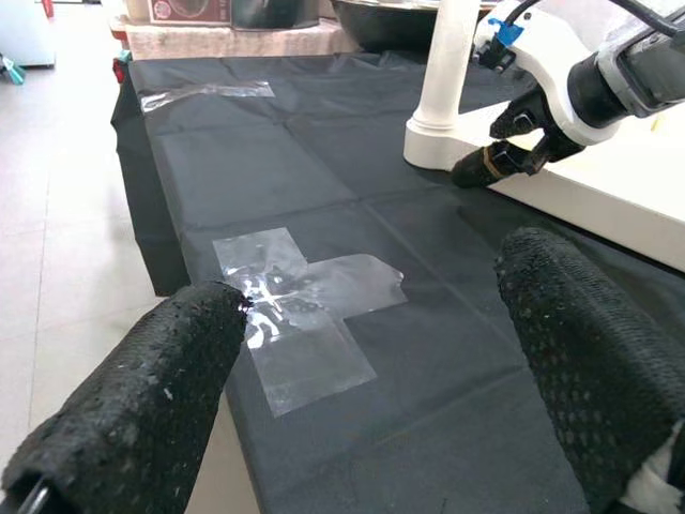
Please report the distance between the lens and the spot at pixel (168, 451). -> 7 centimetres
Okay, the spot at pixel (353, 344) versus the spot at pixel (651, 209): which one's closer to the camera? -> The spot at pixel (353, 344)
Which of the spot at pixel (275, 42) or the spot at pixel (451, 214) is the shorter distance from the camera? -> The spot at pixel (451, 214)
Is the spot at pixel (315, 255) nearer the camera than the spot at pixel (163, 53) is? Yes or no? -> Yes
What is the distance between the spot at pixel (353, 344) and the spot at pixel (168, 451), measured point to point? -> 17 centimetres
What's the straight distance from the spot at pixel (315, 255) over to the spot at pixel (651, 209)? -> 24 centimetres
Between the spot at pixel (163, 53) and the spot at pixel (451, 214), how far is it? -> 95 centimetres
